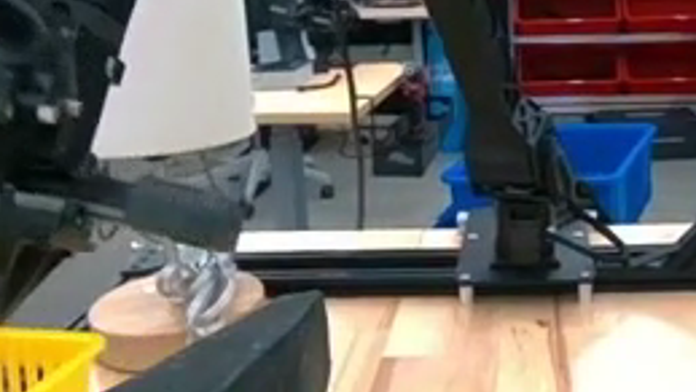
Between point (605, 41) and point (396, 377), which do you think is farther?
point (605, 41)

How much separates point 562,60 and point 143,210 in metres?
4.02

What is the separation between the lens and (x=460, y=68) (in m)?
0.67

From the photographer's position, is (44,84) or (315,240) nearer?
(44,84)

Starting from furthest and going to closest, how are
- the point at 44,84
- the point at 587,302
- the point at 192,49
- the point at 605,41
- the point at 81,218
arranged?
the point at 605,41
the point at 587,302
the point at 192,49
the point at 81,218
the point at 44,84

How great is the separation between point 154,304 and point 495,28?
0.35 metres

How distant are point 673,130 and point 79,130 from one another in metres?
3.90

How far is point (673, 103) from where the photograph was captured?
3965mm

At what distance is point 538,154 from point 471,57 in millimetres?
121

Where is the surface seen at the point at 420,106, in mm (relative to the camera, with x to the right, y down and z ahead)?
(226, -272, 2636)

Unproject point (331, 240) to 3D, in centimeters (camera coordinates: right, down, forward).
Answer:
(-1.3, 4.7, 94.3)

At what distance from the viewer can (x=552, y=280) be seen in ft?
2.48

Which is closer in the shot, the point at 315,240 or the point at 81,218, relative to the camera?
the point at 81,218

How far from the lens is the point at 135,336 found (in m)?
0.71

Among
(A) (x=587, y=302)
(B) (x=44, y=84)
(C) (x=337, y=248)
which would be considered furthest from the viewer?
(C) (x=337, y=248)

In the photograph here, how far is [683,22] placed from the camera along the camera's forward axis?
3.91m

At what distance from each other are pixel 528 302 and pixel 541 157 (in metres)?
0.13

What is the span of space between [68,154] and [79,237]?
0.03 meters

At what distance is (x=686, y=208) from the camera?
323.9cm

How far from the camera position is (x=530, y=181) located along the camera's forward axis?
0.73 metres

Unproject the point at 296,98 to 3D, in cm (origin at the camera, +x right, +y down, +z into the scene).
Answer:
(-11.1, -23.4, 212.6)

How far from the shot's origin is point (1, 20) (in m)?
0.33

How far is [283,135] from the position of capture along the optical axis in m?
2.51
